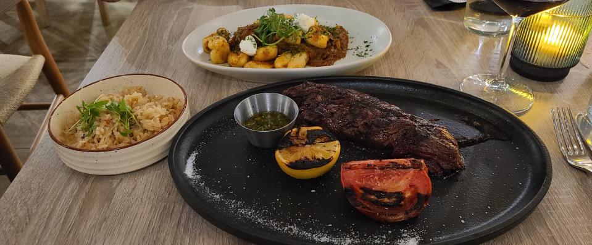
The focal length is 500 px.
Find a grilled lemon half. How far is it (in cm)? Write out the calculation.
Position in the image: (307, 152)
Edge pixels: (275, 158), (341, 146)
Size in the image = √((341 − 275)² + (158 − 146)²) = 67 px
Actual size ≈ 5.7 cm
Depth = focal length × actual size ÷ size in the image = 500 × 5.7 ÷ 67 = 42.5 cm
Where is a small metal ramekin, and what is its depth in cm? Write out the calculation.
Position in the image: (265, 106)
Edge pixels: (241, 127), (296, 103)
Size in the image = √((296 − 241)² + (127 − 103)²) = 60 px
Actual size ≈ 5.9 cm
Depth = focal length × actual size ÷ size in the image = 500 × 5.9 ÷ 60 = 49.2 cm
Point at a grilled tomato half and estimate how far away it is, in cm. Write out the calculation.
Position in the image: (387, 187)
Edge pixels: (341, 182), (431, 192)
Size in the image = √((431 − 341)² + (192 − 182)²) = 91 px
Actual size ≈ 7.1 cm
Depth = focal length × actual size ÷ size in the image = 500 × 7.1 ÷ 91 = 39.0 cm
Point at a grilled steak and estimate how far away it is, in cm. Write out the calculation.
Position in the image: (377, 125)
Edge pixels: (284, 90), (463, 163)
Size in the image = √((463 − 284)² + (163 − 90)²) = 193 px
Actual size ≈ 18.1 cm
Depth = focal length × actual size ÷ size in the image = 500 × 18.1 ÷ 193 = 46.9 cm
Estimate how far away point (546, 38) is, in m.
0.54
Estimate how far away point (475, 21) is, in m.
0.69
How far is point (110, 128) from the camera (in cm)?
47.2
